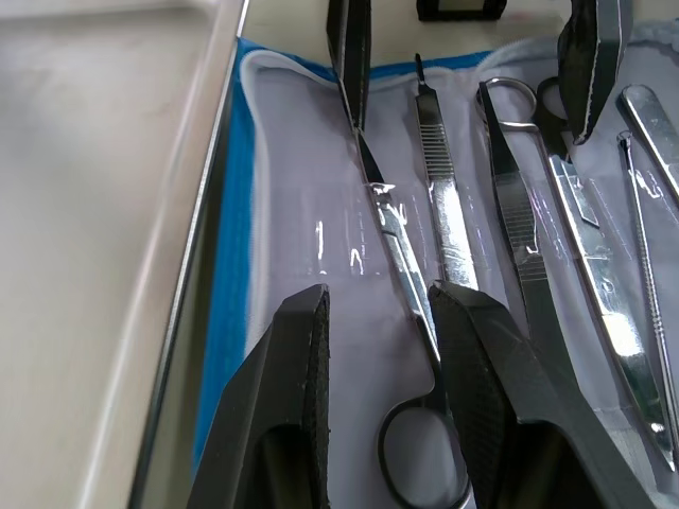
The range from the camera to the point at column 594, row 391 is 10.8 centimetres.
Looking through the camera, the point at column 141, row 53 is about 20.6 centimetres away.
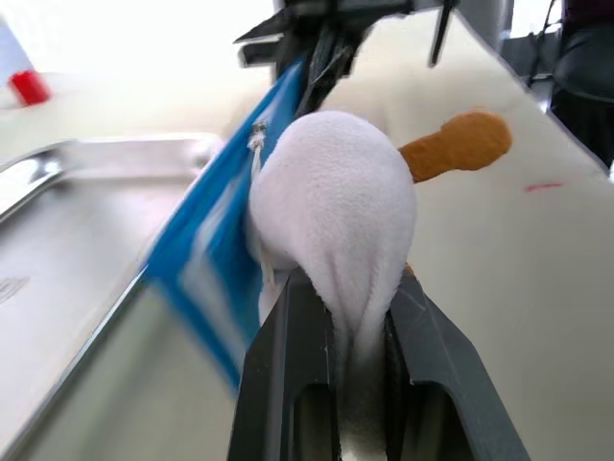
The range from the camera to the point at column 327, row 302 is 6.8 centimetres.
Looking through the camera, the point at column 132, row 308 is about 19.5 centimetres away.
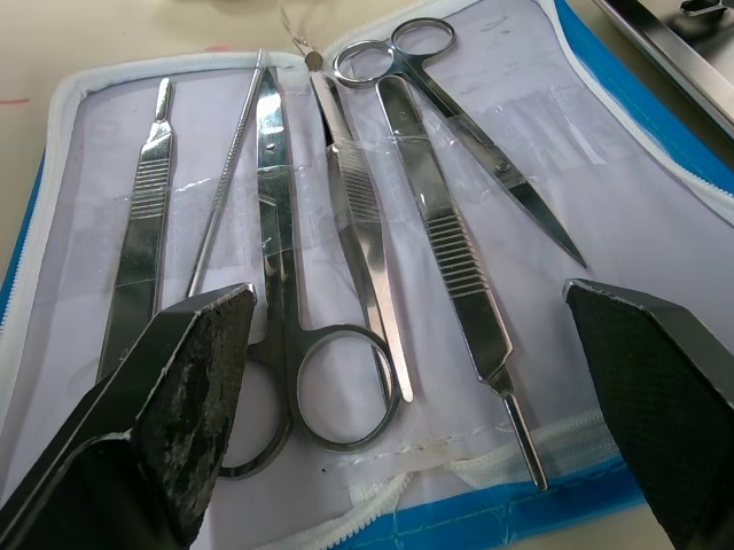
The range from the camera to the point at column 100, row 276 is 11.4 centimetres.
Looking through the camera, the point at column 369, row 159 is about 12.7 centimetres away.
